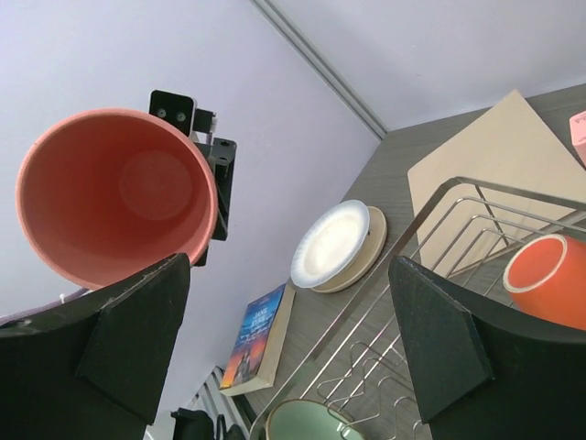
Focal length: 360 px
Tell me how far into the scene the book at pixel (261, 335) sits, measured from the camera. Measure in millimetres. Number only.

716

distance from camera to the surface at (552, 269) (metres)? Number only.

0.261

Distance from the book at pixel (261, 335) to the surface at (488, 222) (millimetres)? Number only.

462

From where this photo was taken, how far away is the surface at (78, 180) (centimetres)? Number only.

16.8

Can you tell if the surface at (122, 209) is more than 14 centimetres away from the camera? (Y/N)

Y

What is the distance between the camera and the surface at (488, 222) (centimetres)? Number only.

49.2

